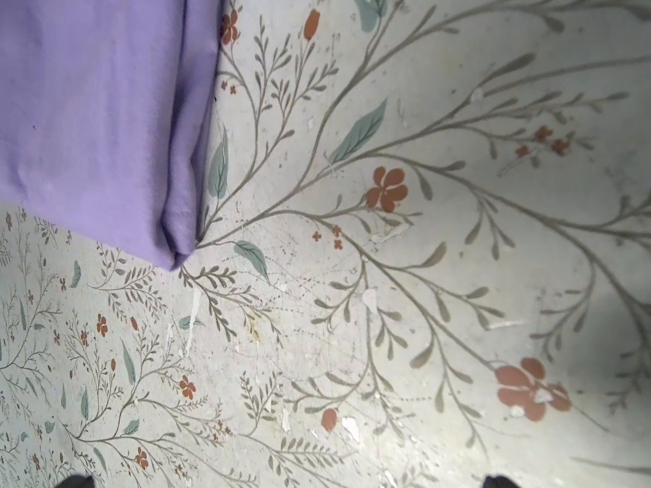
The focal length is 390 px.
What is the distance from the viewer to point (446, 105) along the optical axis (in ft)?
0.440

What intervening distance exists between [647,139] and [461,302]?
0.200 ft

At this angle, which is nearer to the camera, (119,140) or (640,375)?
(640,375)

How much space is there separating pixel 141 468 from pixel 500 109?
11.69 inches

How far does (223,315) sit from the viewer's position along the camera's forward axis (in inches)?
7.95

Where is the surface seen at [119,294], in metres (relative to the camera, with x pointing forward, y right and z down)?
(0.260, -0.144, 0.033)

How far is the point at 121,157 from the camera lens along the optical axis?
202 millimetres

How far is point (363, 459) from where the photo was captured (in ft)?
0.523

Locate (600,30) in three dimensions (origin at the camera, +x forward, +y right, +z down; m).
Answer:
(0.112, 0.070, -0.051)

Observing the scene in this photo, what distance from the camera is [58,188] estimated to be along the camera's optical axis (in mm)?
236

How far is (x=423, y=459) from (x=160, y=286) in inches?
6.69

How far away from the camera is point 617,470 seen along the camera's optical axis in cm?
11.4

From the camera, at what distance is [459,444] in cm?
13.8

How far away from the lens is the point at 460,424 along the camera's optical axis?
0.450 ft

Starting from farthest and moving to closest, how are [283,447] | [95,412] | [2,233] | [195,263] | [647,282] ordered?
1. [2,233]
2. [95,412]
3. [195,263]
4. [283,447]
5. [647,282]

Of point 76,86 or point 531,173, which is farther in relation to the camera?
point 76,86

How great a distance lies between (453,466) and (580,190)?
0.306 feet

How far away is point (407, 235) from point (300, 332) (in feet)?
0.209

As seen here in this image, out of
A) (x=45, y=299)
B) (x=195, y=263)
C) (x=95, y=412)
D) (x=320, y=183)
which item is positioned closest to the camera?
(x=320, y=183)

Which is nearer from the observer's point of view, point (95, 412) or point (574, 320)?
point (574, 320)

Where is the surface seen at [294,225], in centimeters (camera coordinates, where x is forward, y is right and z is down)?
(17.2, -1.5, -0.7)

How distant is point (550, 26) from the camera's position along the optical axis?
0.118 meters

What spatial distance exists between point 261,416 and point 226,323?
0.048 metres
